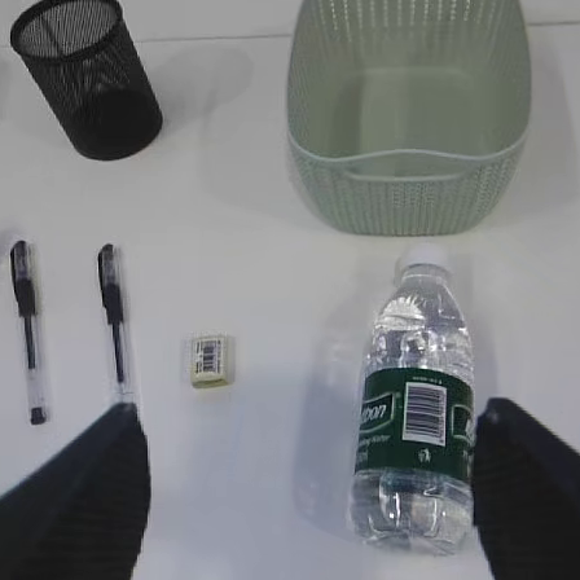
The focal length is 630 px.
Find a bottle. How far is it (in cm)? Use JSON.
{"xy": [416, 414], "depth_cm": 31.9}
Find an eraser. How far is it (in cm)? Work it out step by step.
Pixel: (209, 359)
Edge pixels: (211, 335), (211, 386)
Apparent size = 386 - 335 = 51 px
Actual size: about 3.3 cm
Depth = focal length * actual size / apparent size = 630 * 3.3 / 51 = 40.8 cm
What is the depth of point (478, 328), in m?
0.406
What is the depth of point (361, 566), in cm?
33.8
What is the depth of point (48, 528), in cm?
7.8
